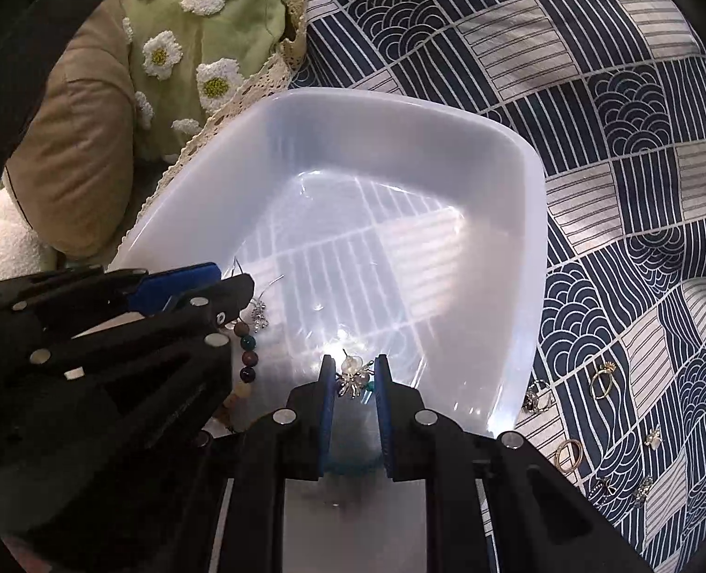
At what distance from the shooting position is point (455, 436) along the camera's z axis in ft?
0.223

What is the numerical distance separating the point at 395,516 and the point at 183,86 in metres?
0.329

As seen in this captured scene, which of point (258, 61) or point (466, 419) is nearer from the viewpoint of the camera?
point (466, 419)

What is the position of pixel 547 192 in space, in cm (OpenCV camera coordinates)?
(16.6, -8.1, 19.5)

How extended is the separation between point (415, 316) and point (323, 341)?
0.058 meters

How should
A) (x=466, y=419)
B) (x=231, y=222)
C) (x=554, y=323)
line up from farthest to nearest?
1. (x=231, y=222)
2. (x=554, y=323)
3. (x=466, y=419)

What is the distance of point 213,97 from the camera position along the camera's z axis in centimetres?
16.0

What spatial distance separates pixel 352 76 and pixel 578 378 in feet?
0.956

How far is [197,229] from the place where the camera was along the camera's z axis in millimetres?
169

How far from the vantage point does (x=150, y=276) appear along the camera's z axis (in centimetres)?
10.3

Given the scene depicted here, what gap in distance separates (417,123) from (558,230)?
141mm

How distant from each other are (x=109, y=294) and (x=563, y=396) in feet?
0.822

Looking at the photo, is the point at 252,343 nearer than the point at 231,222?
Yes

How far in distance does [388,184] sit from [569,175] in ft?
0.522

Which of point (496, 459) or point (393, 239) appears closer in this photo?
point (496, 459)

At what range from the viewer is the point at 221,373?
6.7 centimetres

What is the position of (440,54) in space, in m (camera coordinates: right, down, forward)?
(0.067, -0.180, 0.160)

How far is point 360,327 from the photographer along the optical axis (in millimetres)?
172

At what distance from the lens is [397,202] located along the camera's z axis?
0.212 meters

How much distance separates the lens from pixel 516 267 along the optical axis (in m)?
0.109

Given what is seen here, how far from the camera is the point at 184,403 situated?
0.054 metres

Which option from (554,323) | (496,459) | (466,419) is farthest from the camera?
(554,323)

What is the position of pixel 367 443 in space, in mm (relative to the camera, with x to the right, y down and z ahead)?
(8, 86, 141)
